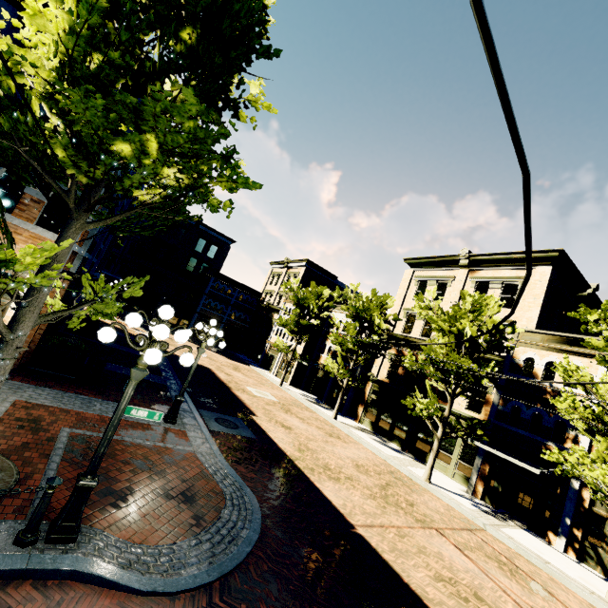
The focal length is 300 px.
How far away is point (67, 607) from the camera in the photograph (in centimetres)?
375

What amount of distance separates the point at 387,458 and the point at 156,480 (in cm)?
1395

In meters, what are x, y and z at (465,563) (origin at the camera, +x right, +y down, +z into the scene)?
(4.79, 7.68, 8.98)

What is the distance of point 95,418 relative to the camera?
847 cm

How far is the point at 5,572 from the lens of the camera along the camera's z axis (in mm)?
3762

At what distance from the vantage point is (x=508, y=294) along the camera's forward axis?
65.8 feet

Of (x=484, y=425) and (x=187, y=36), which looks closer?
(x=187, y=36)

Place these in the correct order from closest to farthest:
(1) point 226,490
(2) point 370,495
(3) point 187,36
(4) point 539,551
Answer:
(3) point 187,36 → (1) point 226,490 → (2) point 370,495 → (4) point 539,551

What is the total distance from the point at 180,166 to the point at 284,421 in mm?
14776

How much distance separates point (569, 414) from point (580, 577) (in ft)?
18.7

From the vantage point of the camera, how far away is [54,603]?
147 inches

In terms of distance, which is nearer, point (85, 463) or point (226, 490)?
point (85, 463)

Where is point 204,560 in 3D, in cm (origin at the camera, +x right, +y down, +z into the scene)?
(-171, 442, 525)

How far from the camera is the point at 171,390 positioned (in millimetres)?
13648

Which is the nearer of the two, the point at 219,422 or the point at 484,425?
the point at 219,422

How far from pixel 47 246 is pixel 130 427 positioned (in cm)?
691

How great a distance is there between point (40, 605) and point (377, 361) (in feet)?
80.0

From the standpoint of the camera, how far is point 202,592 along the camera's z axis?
4699 millimetres

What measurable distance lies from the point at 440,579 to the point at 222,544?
584 centimetres

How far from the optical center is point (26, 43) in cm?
315

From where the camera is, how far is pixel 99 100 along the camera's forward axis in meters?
3.85

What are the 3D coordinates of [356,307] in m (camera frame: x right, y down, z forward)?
(4.01, 0.25, 23.14)

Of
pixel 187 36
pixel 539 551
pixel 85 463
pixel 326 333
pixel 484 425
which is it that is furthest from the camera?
pixel 326 333
